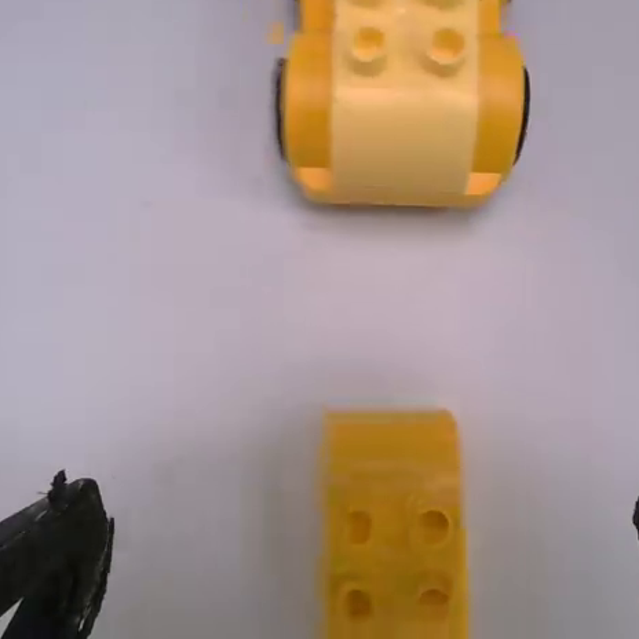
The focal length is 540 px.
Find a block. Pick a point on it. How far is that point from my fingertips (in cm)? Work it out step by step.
Where the fingertips would meet: at (364, 508), depth ≈ 9.5 cm
Block: at (395, 529), depth ≈ 11.5 cm
Ahead = object depth - fingertip depth = 11.5 - 9.5 = 2.0 cm
Right of the fingertips ≈ 0.7 cm
Down from the fingertips ≈ 1.2 cm
Straight-line distance = √(ahead² + right² + down²) = √(2.0² + 0.7² + 1.2²) = 2.4 cm
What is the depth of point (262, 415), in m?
0.142
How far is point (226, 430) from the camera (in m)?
0.141
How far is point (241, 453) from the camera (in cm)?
14.0
